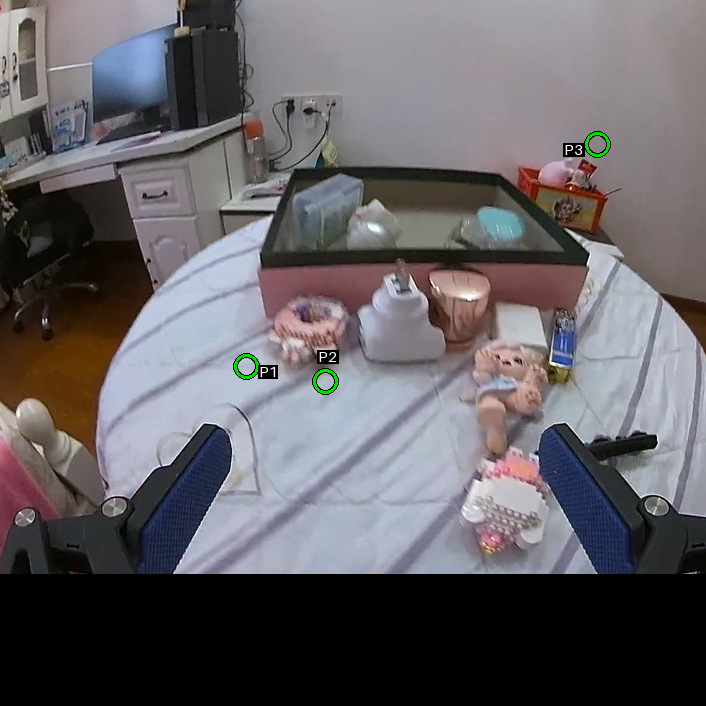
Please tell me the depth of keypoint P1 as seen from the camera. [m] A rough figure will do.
0.25
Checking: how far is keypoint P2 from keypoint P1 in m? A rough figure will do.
0.06
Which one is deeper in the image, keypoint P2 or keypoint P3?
keypoint P3
